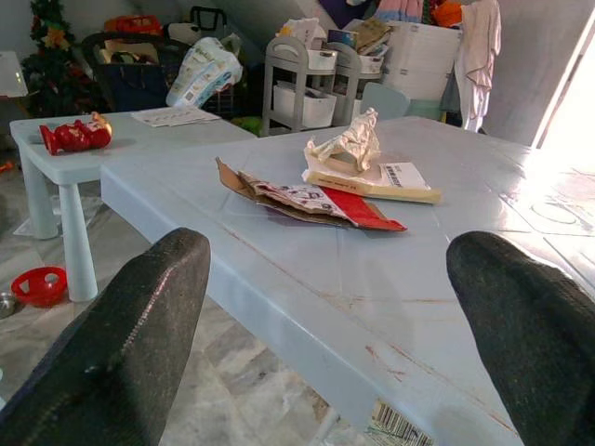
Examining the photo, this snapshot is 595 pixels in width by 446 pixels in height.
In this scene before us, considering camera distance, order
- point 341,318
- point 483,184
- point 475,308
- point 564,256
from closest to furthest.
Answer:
point 475,308
point 341,318
point 564,256
point 483,184

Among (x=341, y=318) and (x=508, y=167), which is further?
(x=508, y=167)

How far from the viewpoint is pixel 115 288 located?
69mm

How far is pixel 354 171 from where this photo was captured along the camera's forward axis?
1.427ft

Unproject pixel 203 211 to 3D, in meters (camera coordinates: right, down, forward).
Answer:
(-0.085, -0.005, 0.344)

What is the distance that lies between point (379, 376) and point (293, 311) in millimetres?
67

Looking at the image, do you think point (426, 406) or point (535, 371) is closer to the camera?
point (535, 371)

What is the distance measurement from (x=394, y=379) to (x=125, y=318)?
0.596 feet

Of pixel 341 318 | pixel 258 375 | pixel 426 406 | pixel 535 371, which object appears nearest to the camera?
pixel 535 371

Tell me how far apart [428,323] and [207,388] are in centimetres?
89.1

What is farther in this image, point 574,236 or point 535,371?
point 574,236

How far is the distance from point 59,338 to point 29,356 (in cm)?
122.4

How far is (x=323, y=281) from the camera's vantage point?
279 mm

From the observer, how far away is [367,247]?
1.079 feet

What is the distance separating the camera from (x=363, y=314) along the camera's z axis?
0.826 feet

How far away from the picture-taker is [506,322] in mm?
77

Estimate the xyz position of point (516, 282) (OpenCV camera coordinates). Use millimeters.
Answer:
(44, 13, 75)

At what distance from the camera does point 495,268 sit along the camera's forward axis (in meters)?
0.08

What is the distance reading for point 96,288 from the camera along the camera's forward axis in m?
1.21

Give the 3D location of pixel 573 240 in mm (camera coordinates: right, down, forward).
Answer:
(292, 25, 399)

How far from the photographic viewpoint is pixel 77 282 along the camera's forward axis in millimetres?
1160

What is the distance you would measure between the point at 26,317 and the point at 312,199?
1167 millimetres

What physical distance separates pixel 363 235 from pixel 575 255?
21.1 cm
